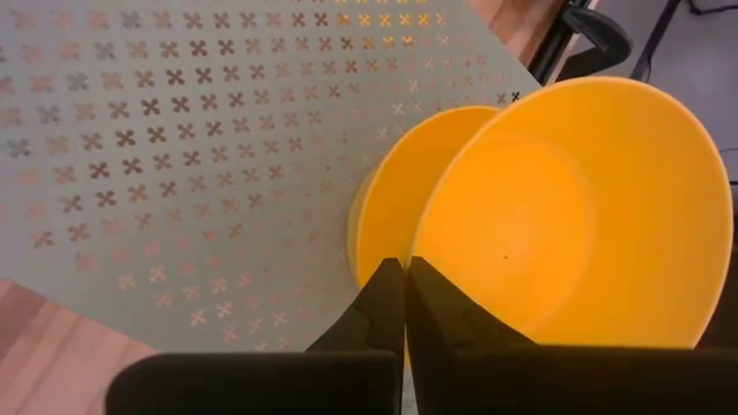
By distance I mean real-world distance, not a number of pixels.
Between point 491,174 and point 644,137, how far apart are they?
0.051 metres

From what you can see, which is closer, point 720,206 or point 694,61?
point 720,206

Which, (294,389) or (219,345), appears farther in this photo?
(219,345)

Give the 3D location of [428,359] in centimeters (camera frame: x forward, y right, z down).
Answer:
(7.6, 1.3, 3.0)

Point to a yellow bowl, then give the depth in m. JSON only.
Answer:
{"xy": [577, 213], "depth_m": 0.151}

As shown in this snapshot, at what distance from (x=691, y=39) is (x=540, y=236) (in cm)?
254.4

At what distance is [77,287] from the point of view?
0.145 metres

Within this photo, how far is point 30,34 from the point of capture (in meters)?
0.136

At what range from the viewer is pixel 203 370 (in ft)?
0.113

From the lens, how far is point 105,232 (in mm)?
148

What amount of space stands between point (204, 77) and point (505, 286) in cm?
15.3

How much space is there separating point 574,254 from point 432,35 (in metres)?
0.132

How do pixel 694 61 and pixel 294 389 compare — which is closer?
pixel 294 389

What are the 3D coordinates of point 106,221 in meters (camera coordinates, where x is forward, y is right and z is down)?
(0.148, -0.104, 0.005)

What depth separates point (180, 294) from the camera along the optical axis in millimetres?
160

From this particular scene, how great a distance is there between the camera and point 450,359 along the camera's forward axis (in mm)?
63

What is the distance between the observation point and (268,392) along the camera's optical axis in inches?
1.39

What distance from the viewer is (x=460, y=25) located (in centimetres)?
20.7
